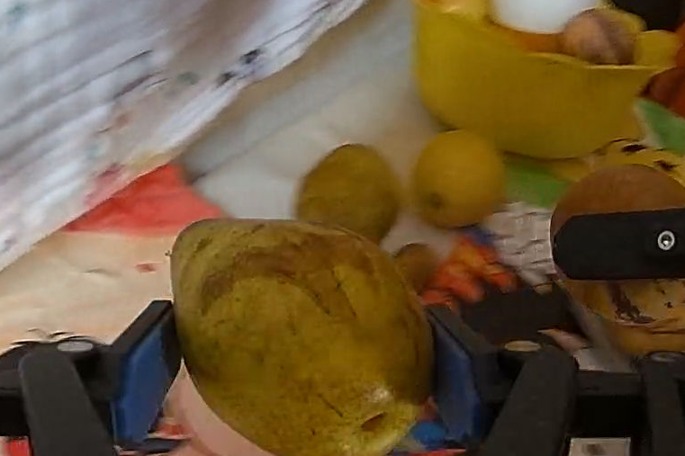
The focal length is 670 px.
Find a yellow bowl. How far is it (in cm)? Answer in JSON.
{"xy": [540, 104], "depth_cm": 41.0}
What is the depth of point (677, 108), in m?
0.755
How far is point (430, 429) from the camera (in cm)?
25.5
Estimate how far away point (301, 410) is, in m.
0.113
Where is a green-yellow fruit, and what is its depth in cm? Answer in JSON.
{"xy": [304, 336], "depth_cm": 11.5}
